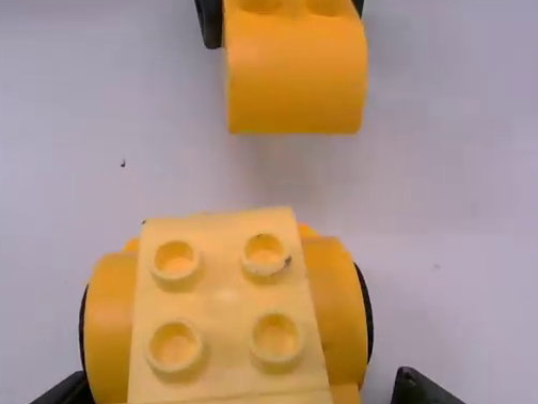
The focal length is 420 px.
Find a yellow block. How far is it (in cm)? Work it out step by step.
Pixel: (294, 31)
Opposite edges: (226, 56), (366, 56)
Size in the image = 366 - 226 = 140 px
Actual size ~ 3.1 cm
Depth = focal length * actual size / size in the image = 420 * 3.1 / 140 = 9.3 cm
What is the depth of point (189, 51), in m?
0.19
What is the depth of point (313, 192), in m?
0.14
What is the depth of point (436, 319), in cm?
11.3
